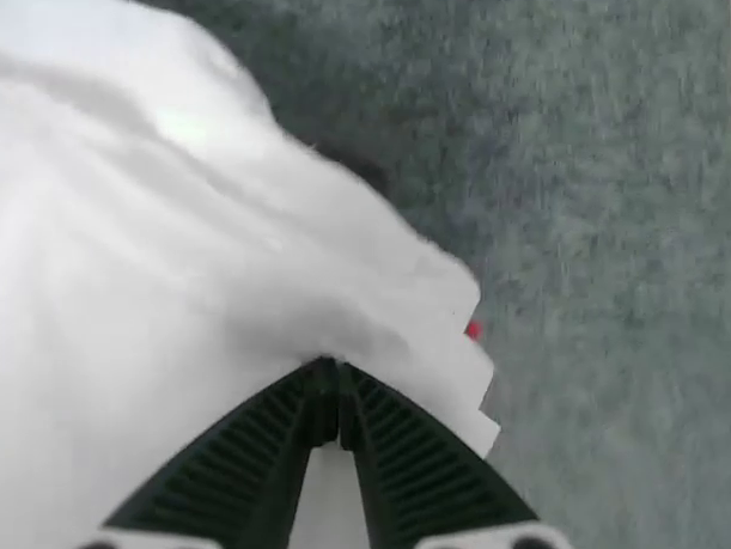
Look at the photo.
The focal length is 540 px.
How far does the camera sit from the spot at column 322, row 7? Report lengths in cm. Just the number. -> 21.4
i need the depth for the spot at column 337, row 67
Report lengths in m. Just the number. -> 0.217
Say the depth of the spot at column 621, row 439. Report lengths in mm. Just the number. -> 277
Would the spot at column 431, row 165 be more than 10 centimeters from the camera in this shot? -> Yes
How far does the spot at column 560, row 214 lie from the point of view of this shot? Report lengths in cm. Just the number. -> 25.8
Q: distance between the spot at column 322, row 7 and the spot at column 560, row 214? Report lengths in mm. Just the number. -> 141
